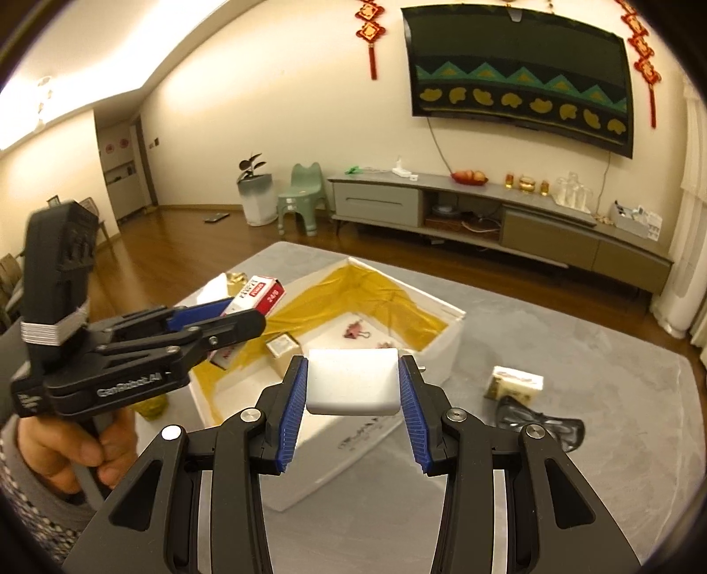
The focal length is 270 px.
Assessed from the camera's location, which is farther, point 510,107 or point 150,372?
point 510,107

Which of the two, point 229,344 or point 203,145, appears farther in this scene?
point 203,145

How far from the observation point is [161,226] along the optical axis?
306.3 centimetres

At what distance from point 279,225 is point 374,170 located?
0.853 meters

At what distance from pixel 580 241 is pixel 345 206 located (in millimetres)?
1467

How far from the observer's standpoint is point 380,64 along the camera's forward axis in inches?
53.57

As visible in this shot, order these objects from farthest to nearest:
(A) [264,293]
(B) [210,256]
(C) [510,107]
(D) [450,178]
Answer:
(B) [210,256], (D) [450,178], (C) [510,107], (A) [264,293]

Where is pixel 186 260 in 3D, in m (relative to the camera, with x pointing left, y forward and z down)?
(1.362, 1.970, -0.268)

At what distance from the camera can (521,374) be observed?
11.70 inches

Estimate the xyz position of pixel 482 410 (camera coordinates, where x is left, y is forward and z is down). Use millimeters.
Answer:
(-183, 320, 163)

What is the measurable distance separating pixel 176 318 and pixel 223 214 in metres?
3.154

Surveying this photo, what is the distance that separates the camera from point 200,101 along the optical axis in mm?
2315

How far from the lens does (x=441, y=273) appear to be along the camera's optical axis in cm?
145.6

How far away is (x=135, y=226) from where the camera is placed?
137.33 inches

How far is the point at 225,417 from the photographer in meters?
0.337

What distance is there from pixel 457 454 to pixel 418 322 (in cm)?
32.7

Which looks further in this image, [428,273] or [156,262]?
[156,262]

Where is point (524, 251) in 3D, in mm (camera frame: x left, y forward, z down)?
(-943, 1245, -224)

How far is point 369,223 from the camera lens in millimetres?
1743

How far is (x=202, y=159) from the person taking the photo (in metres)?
2.809

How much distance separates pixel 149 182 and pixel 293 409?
587.0 centimetres

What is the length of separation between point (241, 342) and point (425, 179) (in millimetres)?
1626

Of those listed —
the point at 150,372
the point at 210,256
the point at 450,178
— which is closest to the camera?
the point at 150,372
